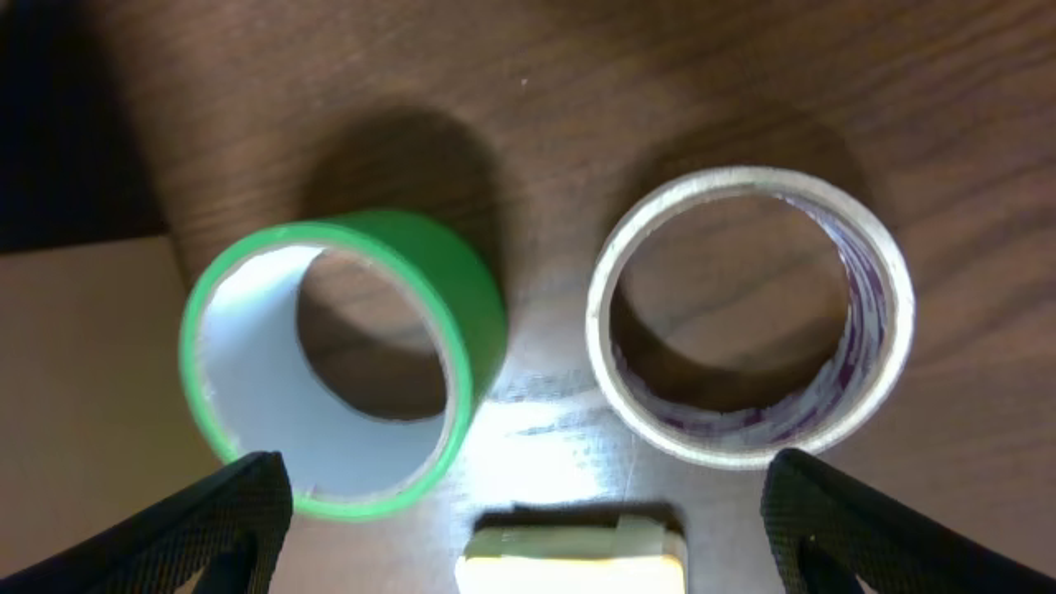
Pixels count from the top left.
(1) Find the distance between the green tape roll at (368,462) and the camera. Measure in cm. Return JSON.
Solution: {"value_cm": 18.1}
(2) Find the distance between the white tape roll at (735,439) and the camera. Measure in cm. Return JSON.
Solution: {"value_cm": 17.2}
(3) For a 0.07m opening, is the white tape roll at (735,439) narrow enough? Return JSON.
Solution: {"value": false}
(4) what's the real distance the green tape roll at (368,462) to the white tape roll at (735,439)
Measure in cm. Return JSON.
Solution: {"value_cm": 12.1}
